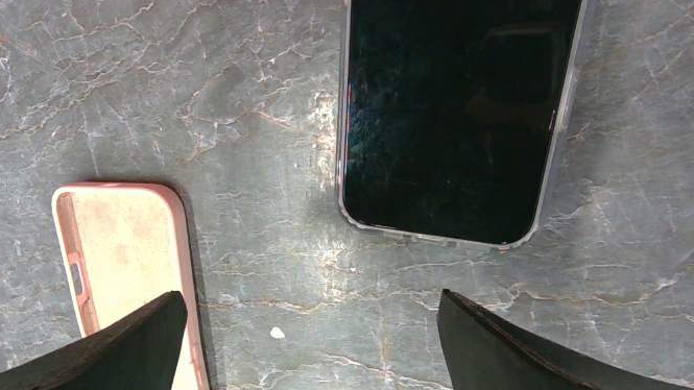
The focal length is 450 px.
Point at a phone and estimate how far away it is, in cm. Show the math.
Pixel: (457, 73)
Edge pixels: (340, 111), (566, 124)
Apparent size = sqrt((566 - 340)^2 + (124 - 111)^2) = 226 px
True size ≈ 7.5 cm
Distance from the camera = focal length * true size / apparent size = 450 * 7.5 / 226 = 14.9 cm
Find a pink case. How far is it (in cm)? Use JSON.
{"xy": [120, 221], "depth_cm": 23.1}
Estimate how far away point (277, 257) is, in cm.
20.7
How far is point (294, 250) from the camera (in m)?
0.202
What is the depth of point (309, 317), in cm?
21.2
